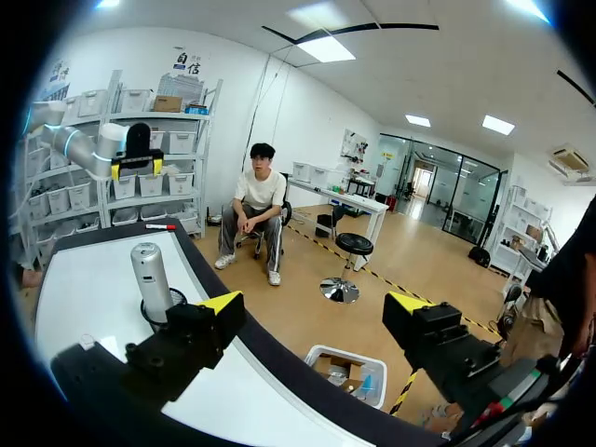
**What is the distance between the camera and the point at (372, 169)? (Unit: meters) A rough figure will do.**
5.83 m

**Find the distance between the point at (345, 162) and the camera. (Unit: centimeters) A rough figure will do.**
462 cm

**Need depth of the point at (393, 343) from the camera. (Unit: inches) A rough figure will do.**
47 in

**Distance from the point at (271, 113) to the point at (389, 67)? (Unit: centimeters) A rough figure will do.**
196 cm

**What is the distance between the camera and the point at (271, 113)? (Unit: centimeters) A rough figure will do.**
264 cm

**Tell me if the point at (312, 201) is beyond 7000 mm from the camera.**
no

